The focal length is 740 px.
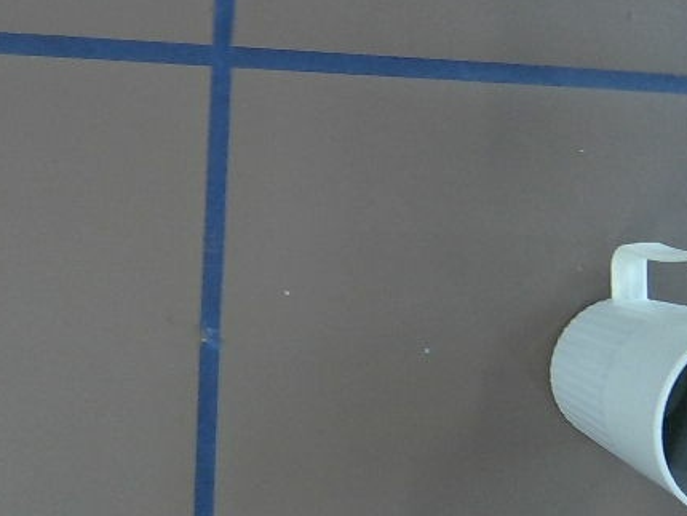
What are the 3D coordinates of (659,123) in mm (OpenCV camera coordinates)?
(161, -69, 394)

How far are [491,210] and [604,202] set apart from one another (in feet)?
0.199

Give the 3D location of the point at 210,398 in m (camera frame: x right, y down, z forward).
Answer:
(-0.065, 0.068, 0.357)

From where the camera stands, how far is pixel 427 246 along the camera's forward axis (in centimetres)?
37.4

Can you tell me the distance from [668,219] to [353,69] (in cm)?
18.2

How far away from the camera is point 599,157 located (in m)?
0.389

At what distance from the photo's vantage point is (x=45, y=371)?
34.1 cm

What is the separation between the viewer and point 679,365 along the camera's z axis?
30.4 centimetres

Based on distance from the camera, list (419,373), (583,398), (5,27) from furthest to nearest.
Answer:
(419,373), (583,398), (5,27)

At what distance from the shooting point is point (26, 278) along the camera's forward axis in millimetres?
336

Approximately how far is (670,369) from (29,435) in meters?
0.283

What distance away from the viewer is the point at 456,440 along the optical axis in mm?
384

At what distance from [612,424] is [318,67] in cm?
20.9

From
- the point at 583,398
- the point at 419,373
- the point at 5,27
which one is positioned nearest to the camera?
the point at 5,27

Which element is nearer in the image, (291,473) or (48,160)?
(48,160)

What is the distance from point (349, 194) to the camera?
36.4 centimetres

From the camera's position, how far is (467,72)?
372mm

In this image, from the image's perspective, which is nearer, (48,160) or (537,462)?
(48,160)

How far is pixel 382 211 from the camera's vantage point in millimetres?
368

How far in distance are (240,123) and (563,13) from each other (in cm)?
17.1

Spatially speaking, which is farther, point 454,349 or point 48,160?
point 454,349

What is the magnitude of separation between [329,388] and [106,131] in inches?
6.46

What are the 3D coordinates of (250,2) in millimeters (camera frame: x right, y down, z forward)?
(-44, -120, 349)
